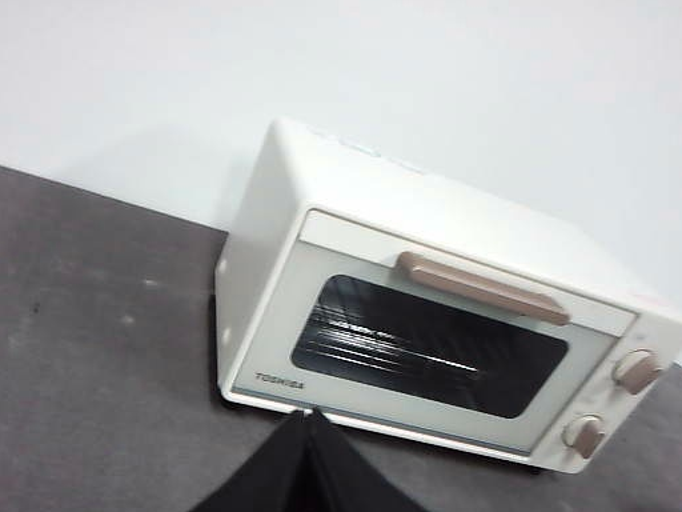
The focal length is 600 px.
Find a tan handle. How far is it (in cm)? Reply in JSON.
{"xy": [426, 272], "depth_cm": 39.8}
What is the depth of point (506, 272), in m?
0.440
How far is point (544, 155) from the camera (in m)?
0.804
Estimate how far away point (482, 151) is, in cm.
78.8
